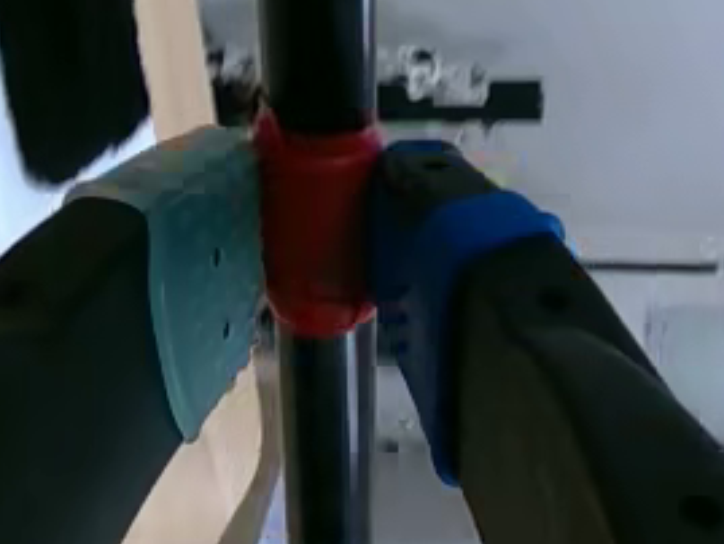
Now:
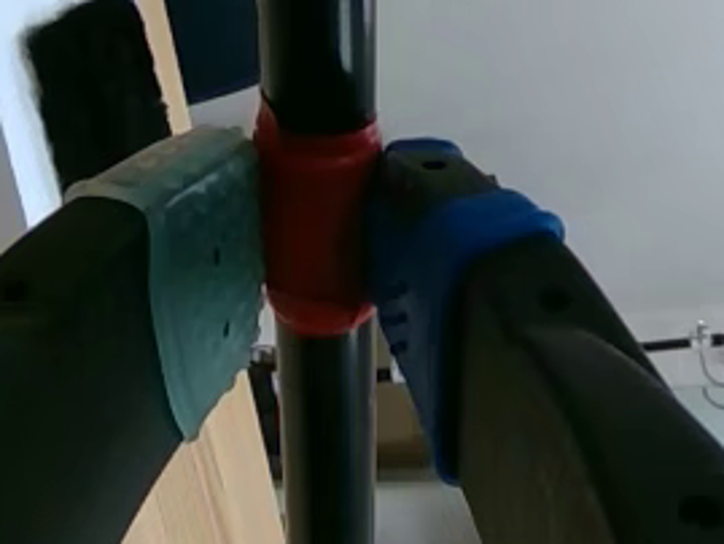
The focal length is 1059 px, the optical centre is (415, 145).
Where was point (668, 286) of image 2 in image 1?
[708, 207]
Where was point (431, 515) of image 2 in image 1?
hidden
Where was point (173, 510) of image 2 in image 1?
hidden
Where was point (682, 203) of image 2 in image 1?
out of view
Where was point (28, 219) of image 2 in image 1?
out of view
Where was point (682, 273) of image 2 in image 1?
out of view
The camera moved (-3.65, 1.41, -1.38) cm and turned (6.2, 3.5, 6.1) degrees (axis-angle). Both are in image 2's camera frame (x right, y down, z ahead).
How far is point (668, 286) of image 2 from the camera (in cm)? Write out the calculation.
Match in image 1: (708, 207)
Lens distortion: small
Without the rotation = (708, 207) rotated by (-6.2, -3.5, -6.1) degrees = (653, 293)
Parallax in x = 653 - 668 = -15 px
Pixels from centre = 653 - 415 = 238 px
Depth = (focal length * move right - pixels from centre * move ahead) / parallax = (1059 * (-3.65) - 238 * (-1.38)) / (-15) = (-3865.35 - (-328.44)) / (-15) = -3536.91 / (-15) = 235.8 cm
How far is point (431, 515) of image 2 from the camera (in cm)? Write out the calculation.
Match in image 1: hidden, so can't triangulate
Depth by eye ≈ 231.3 cm
